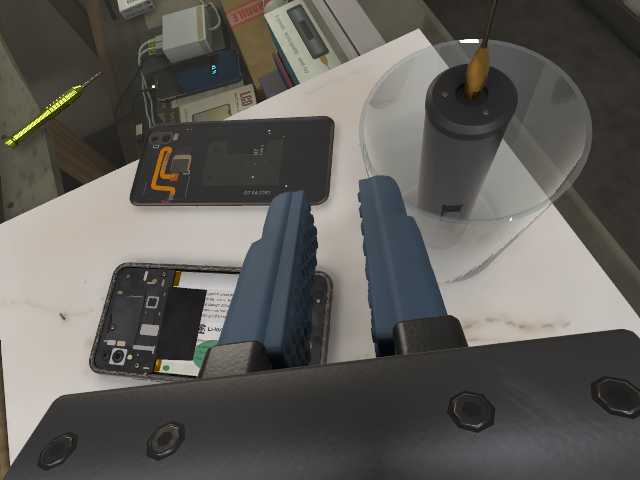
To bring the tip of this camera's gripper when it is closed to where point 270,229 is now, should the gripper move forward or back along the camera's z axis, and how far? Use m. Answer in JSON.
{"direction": "back", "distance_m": 0.020}

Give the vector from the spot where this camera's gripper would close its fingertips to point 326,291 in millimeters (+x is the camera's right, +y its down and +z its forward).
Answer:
(-1, 41, 131)

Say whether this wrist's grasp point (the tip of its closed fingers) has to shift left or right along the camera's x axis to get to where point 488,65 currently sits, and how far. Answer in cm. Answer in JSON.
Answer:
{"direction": "right", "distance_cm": 4.8}

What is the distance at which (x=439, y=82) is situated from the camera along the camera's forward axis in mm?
145

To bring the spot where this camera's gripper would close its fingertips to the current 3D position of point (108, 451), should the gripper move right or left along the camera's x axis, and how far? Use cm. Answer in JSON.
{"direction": "left", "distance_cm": 3.0}

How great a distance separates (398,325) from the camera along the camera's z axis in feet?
0.21

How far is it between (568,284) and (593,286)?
1.3cm

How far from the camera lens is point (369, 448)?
42 mm

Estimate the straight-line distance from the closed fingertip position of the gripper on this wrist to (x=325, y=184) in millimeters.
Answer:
166

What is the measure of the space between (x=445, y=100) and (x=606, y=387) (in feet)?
0.39

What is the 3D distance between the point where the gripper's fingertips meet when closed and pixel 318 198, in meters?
0.16

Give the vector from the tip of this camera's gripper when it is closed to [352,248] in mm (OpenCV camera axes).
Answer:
(16, 14, 144)

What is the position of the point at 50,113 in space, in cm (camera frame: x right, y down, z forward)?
(-24.1, -11.3, 36.0)

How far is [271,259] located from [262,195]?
0.21 metres

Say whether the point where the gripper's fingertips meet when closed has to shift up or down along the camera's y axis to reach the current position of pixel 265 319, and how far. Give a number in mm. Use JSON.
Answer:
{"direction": "down", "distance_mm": 23}

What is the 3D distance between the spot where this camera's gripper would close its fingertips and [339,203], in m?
0.16

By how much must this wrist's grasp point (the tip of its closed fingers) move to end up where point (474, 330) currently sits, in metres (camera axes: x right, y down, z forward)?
(0.084, 0.061, 0.113)

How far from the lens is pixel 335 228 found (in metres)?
0.27

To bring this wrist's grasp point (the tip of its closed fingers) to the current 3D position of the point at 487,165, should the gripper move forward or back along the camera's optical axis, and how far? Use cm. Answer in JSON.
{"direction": "forward", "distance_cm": 4.2}

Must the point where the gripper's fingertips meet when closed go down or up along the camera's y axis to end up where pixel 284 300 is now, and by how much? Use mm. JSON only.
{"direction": "down", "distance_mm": 20}
